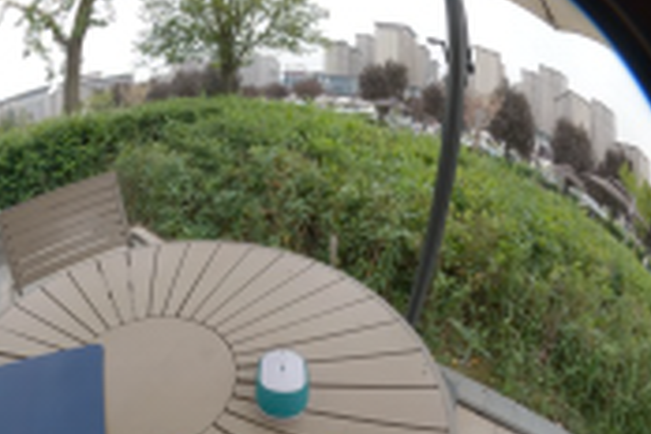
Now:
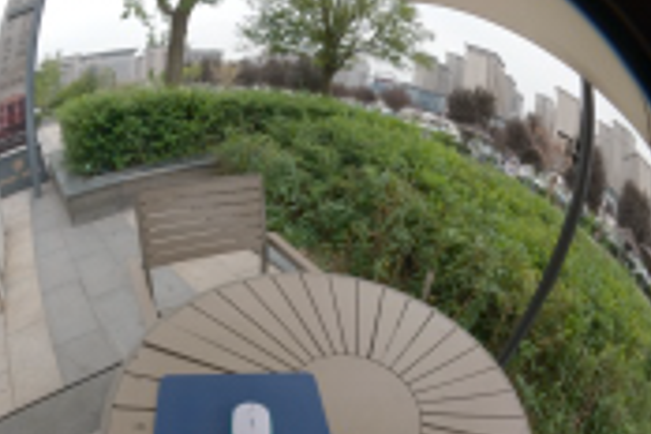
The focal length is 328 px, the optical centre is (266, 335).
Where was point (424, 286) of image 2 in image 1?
[330, 252]
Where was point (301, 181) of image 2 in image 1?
[194, 179]
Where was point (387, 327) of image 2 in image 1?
[212, 280]
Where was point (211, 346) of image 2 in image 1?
[19, 337]
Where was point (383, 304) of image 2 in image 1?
[214, 259]
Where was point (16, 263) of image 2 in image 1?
out of view
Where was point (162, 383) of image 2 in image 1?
out of view
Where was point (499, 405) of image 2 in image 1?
[374, 341]
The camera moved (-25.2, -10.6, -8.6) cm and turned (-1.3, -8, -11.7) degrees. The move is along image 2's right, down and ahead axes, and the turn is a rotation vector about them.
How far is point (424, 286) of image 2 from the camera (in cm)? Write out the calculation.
Match in image 1: (330, 252)
Lens distortion: too large to triangulate
Depth ≈ 178.3 cm
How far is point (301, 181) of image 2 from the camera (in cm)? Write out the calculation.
Match in image 1: (194, 179)
Lens distortion: too large to triangulate
Depth ≈ 232.6 cm
